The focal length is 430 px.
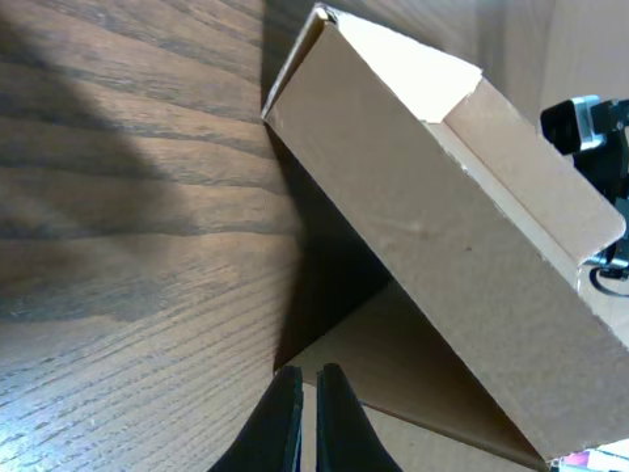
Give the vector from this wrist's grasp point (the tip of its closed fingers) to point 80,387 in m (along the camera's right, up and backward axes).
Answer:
(-0.055, -0.003, -0.008)

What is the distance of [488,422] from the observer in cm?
13.3

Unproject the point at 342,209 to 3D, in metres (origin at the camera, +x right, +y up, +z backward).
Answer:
(0.009, 0.009, -0.137)

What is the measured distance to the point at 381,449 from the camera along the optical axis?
61 millimetres

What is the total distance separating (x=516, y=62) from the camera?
1.863ft

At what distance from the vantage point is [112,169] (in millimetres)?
103

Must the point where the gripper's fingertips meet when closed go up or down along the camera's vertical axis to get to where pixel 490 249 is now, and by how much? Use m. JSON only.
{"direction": "up", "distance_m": 0.030}

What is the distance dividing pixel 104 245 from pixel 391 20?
0.19 metres

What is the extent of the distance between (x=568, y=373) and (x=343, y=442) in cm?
8.0

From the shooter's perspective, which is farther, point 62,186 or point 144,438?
point 144,438

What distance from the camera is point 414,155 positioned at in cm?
12.1

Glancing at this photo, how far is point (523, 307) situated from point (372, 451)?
74 mm

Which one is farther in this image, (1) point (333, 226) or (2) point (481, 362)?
(1) point (333, 226)

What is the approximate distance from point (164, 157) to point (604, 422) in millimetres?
134

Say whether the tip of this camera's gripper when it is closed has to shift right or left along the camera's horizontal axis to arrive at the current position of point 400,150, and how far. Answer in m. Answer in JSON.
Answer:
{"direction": "right", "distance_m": 0.027}

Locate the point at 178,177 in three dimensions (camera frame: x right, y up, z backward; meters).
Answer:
(-0.039, 0.017, -0.120)

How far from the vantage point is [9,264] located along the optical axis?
0.09m

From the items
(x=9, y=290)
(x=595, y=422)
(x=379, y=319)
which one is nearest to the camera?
(x=9, y=290)

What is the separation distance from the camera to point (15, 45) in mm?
82

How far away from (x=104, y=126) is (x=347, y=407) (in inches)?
3.26

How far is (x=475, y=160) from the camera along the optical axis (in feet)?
0.94

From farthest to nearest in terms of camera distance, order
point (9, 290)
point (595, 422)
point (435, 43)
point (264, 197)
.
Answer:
point (435, 43) → point (264, 197) → point (595, 422) → point (9, 290)

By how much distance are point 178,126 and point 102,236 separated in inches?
1.45

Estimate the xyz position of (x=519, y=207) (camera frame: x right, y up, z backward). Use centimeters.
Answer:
(13.3, 1.8, -27.9)

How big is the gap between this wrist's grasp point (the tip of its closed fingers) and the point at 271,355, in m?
0.08

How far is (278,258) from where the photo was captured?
167 mm

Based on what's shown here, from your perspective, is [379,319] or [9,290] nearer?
[9,290]
